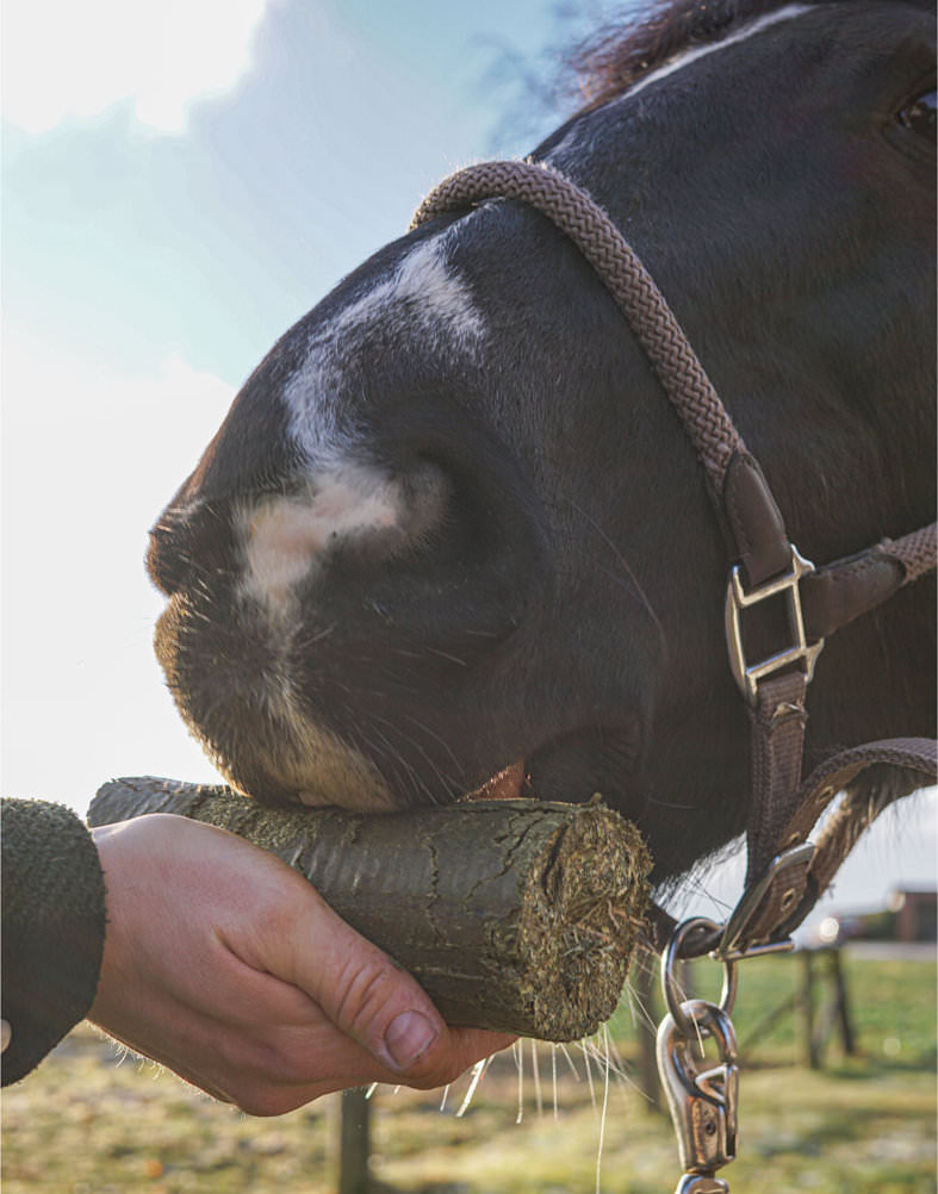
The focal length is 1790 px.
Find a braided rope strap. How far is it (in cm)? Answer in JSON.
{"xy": [615, 280], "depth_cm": 57.3}
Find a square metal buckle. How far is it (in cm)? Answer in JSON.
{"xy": [795, 627], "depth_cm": 59.3}
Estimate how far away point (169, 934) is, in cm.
51.3
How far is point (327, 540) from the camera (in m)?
0.517
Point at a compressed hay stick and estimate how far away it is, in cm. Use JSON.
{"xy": [457, 891], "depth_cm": 51.0}
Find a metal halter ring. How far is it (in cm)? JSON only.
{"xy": [671, 980], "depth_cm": 60.4}
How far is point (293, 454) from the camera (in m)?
0.523
